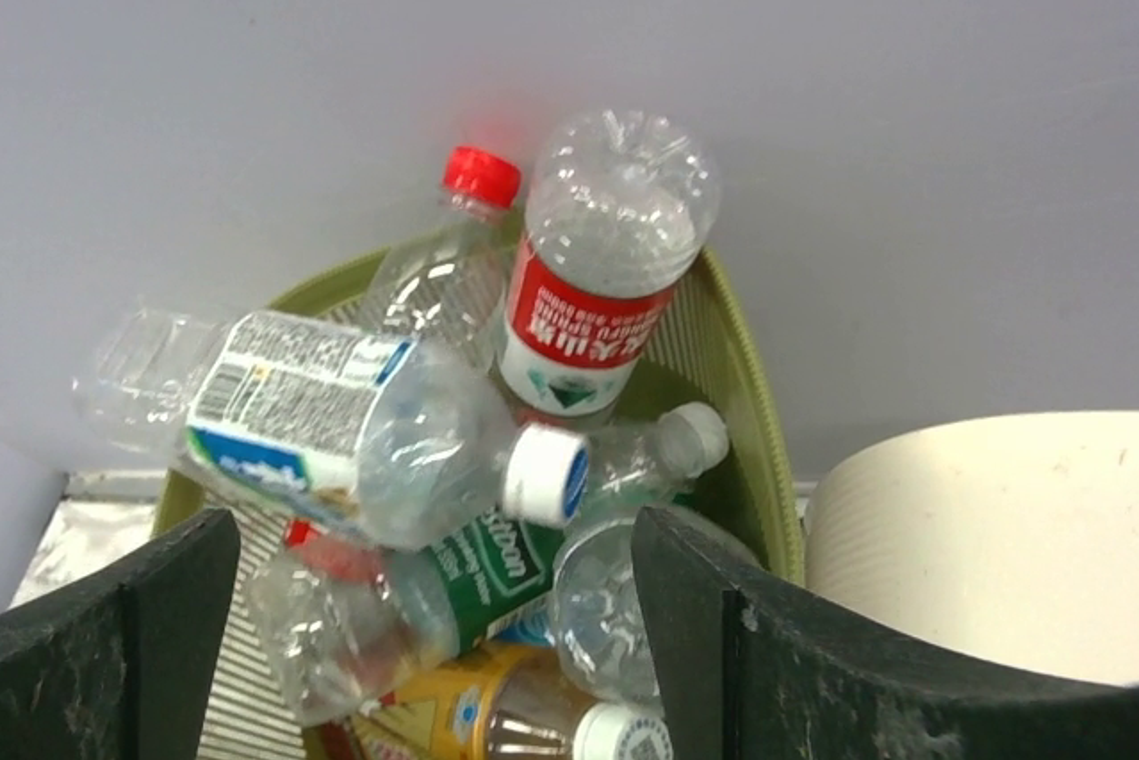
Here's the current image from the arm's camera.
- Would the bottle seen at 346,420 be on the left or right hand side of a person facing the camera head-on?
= right
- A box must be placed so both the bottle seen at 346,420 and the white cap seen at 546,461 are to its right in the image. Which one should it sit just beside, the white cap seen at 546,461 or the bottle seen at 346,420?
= the bottle
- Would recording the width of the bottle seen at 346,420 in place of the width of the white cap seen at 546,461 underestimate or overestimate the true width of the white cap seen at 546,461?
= overestimate
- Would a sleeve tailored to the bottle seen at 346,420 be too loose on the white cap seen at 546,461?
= yes
